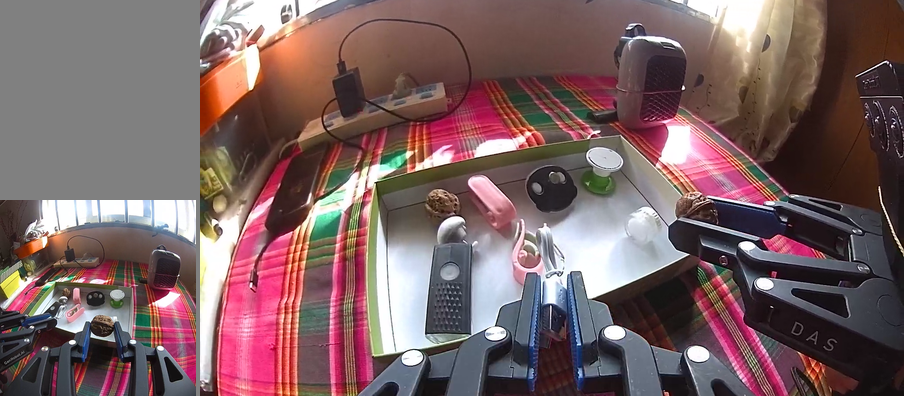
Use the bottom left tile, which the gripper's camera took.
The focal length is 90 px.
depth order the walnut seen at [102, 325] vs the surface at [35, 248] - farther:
the surface at [35, 248]
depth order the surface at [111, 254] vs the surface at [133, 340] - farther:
the surface at [111, 254]
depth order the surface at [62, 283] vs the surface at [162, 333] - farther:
the surface at [62, 283]
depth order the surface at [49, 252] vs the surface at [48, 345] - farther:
the surface at [49, 252]
